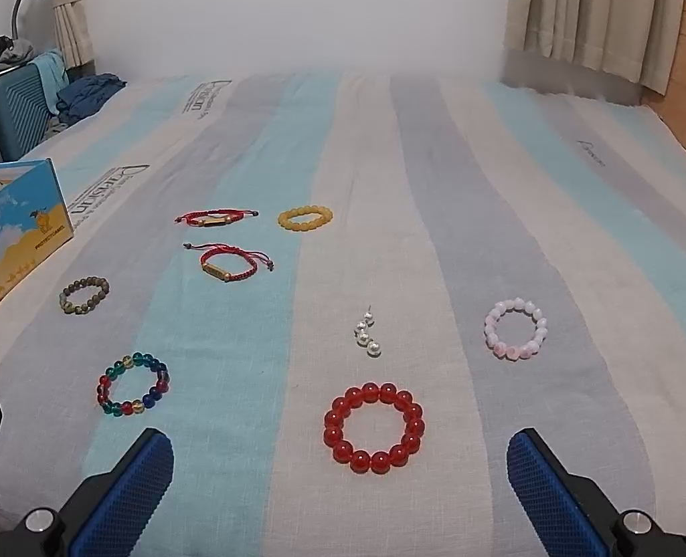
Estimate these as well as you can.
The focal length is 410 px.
In the comparison between the spot at <272, 77> and the spot at <304, 178>, the closer to the camera is the spot at <304, 178>.
Between the spot at <138, 473> and the spot at <331, 295>, the greater distance from the camera belongs to the spot at <331, 295>.
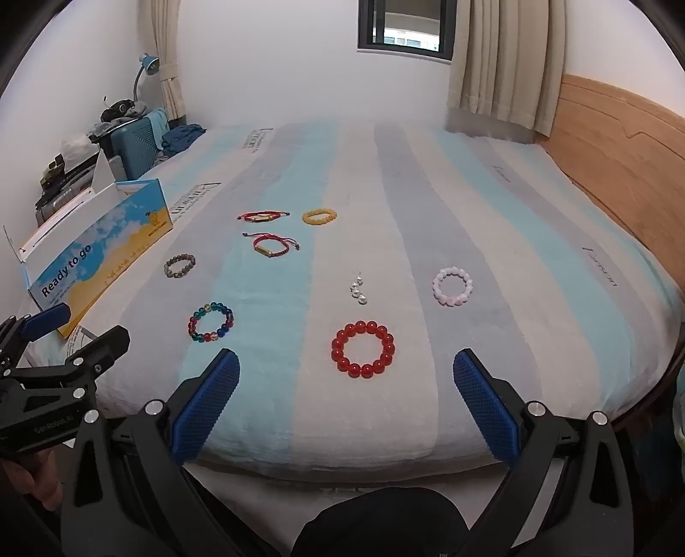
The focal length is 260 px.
In the comparison between the spot at <272, 92> and the spot at <557, 234>, the closer to the camera is the spot at <557, 234>.
Between the spot at <342, 372> and the spot at <518, 232>, the greater distance from the camera belongs to the spot at <518, 232>.
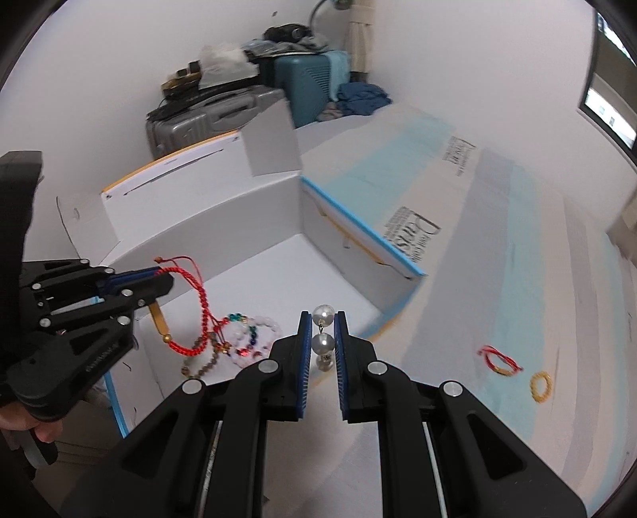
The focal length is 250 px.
In the comparison between the spot at <267, 125> and the spot at <469, 108>, the closer to the camera is the spot at <267, 125>.
Between the spot at <129, 190> and the spot at <504, 173>, the greater distance from the camera belongs to the spot at <504, 173>.
